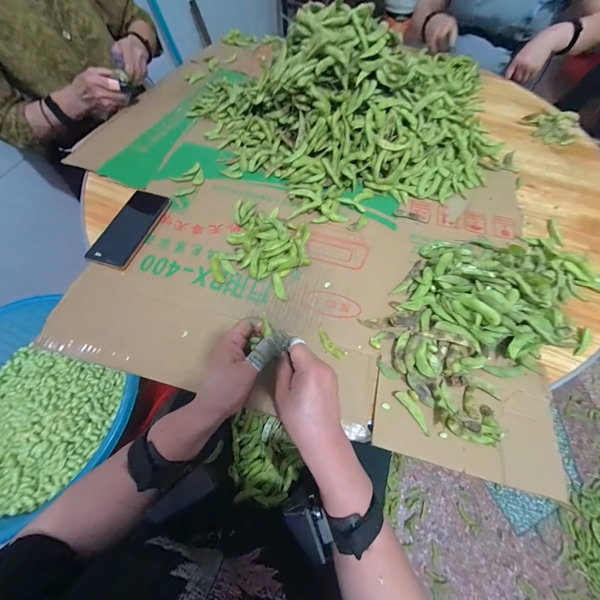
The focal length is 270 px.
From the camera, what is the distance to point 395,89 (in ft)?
1.556

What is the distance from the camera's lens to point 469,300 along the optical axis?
38.3 centimetres

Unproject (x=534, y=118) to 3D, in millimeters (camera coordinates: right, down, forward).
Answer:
(571, -442, 646)

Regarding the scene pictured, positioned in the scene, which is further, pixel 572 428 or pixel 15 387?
pixel 572 428

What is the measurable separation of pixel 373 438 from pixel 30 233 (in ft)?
3.049

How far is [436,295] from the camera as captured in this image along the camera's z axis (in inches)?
16.54

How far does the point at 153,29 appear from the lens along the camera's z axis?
0.747 metres

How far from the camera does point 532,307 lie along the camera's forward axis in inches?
14.84

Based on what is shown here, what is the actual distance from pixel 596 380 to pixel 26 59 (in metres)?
2.005

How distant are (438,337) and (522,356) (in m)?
0.114

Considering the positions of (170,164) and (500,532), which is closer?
(170,164)

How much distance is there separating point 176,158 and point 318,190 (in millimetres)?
337

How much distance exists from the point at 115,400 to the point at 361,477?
1.601ft

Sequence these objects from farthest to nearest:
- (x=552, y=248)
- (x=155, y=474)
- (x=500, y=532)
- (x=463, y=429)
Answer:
1. (x=500, y=532)
2. (x=552, y=248)
3. (x=463, y=429)
4. (x=155, y=474)

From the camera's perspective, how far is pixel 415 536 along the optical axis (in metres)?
0.837

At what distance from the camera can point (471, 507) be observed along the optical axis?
86.9 centimetres

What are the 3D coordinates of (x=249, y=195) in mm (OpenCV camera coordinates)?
(-98, -203, 515)

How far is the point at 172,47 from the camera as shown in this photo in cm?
105.8

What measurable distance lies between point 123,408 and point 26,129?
67.5 centimetres

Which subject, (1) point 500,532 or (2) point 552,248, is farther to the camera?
(1) point 500,532

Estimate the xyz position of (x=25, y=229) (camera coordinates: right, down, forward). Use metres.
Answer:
(-0.687, -0.176, 0.664)

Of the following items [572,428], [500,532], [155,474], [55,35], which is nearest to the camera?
[155,474]

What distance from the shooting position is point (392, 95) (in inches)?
19.25
